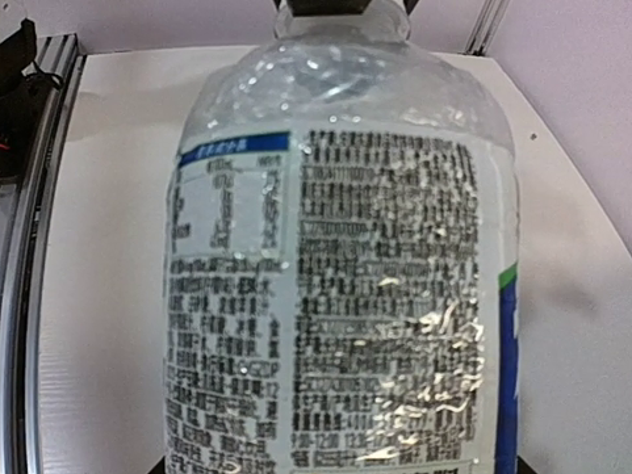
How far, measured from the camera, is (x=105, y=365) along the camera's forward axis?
337 millimetres

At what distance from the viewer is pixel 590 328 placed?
0.431m

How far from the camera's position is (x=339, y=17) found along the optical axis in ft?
0.276

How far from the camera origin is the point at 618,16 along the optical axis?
0.475 m

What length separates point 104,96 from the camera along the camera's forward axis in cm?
52.2

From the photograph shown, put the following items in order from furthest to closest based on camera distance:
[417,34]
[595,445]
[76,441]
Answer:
[417,34]
[595,445]
[76,441]

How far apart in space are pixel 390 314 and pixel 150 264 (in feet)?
1.246

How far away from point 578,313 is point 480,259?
0.477 m

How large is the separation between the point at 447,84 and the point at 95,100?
1.851 feet

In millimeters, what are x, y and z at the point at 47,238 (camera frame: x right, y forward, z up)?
(-267, 393, -4)

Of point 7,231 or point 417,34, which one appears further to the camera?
point 417,34

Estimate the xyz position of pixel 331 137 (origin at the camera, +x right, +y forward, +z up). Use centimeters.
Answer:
(0.2, 6.0, 1.4)

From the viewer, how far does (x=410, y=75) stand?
2.62 inches

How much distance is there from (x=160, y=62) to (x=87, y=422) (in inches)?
18.97

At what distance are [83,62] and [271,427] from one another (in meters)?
0.674

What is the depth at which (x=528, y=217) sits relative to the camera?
1.689 ft

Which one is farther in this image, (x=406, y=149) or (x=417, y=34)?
(x=417, y=34)

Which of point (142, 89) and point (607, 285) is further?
point (142, 89)

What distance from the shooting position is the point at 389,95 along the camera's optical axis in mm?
64

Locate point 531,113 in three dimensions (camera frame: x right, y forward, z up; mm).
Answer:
(353, 657, 201)

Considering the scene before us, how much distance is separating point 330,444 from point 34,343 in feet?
1.250

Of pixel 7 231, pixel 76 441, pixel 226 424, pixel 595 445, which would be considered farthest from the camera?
pixel 7 231

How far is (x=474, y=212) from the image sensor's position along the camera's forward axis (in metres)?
0.061
